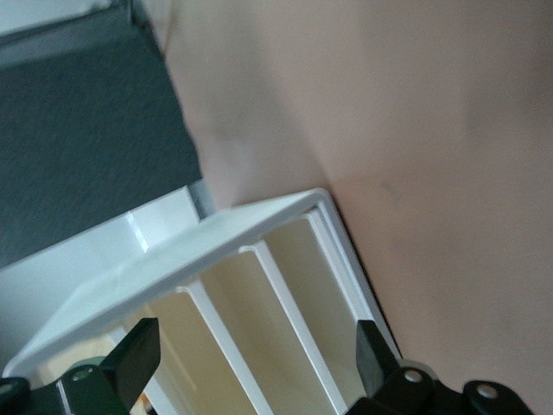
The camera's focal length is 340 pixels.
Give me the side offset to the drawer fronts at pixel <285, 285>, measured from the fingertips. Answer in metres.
Just about 0.016 m to the right.

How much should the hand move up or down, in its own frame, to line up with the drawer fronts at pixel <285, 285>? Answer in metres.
The gripper should go 0.020 m down.

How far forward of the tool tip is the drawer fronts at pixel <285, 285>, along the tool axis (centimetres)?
It's 14.7 cm.

